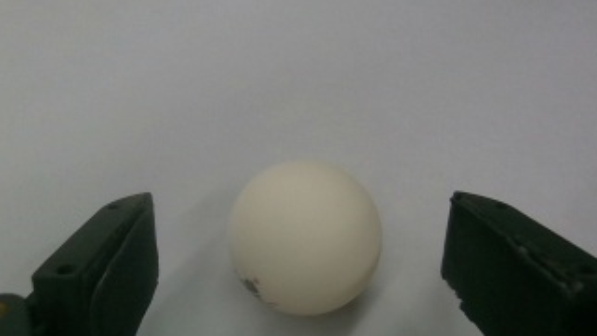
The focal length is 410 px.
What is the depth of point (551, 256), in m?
0.065
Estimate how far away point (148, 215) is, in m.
0.089
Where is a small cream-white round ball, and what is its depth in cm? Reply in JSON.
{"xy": [306, 239], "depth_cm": 9.0}
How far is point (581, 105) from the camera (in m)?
0.186
